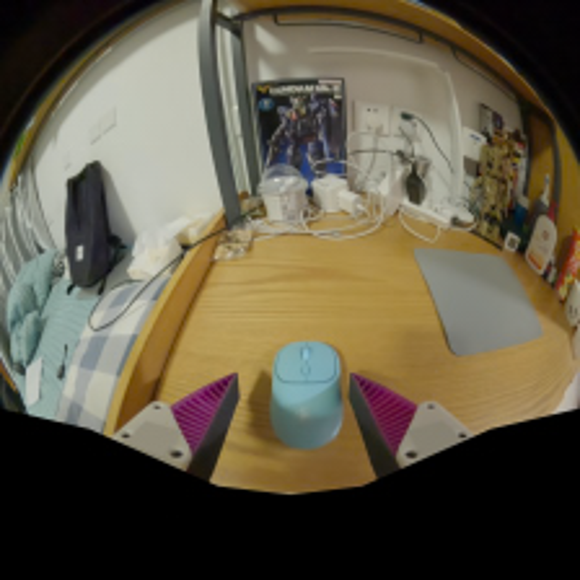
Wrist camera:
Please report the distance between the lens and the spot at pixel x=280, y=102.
34.7cm

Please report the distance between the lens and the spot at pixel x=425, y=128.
37.6cm

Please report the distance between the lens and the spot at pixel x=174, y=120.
44.2cm

